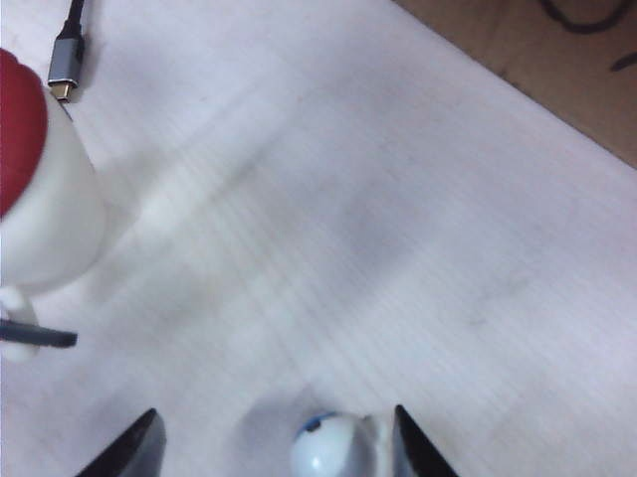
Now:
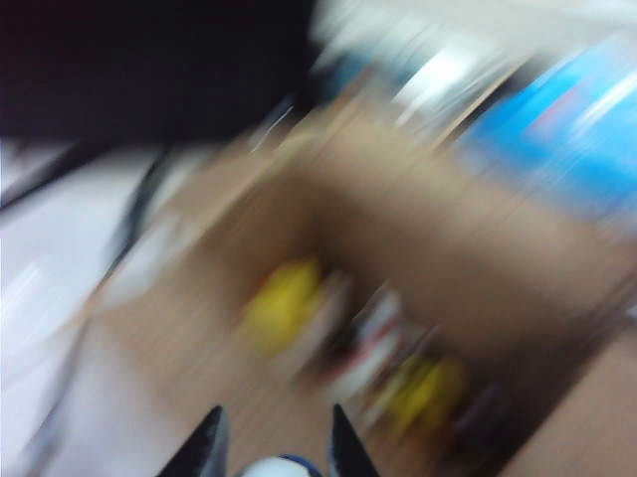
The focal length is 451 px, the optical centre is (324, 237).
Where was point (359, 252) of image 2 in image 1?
out of view
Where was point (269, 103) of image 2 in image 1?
out of view
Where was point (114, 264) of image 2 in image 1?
out of view
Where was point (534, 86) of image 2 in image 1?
out of view
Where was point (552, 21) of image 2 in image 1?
out of view
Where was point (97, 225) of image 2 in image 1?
out of view
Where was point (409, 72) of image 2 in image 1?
out of view
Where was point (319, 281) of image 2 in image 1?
out of view
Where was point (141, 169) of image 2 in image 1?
out of view
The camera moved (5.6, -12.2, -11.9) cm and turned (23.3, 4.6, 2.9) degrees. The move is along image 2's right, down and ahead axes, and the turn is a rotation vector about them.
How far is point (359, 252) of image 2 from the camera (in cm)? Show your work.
Same point in image 1: out of view, so can't triangulate
Depth ≈ 31.7 cm
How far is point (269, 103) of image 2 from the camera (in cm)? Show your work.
Same point in image 1: out of view, so can't triangulate
Depth ≈ 40.2 cm
